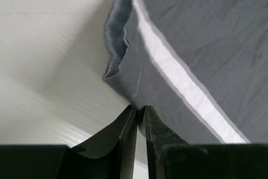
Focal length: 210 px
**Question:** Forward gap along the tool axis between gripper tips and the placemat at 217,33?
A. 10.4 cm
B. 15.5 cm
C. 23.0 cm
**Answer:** B

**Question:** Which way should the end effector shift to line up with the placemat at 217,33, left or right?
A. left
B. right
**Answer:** B

